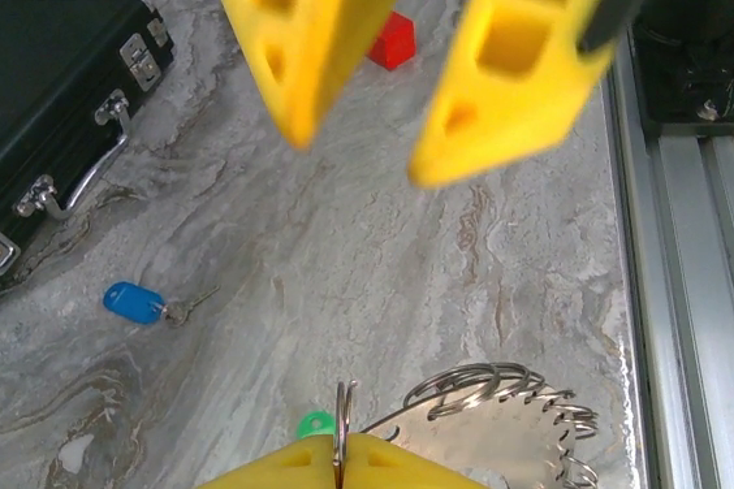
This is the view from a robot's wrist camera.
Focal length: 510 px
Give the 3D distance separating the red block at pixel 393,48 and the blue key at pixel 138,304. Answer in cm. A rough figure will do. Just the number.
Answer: 27
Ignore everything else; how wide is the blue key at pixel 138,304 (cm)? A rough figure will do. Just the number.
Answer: 2
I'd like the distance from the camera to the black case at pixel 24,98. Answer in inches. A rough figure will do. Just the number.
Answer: 15
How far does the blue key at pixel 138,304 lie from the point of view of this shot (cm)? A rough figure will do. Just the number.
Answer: 33
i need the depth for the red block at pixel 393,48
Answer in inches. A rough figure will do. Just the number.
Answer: 16
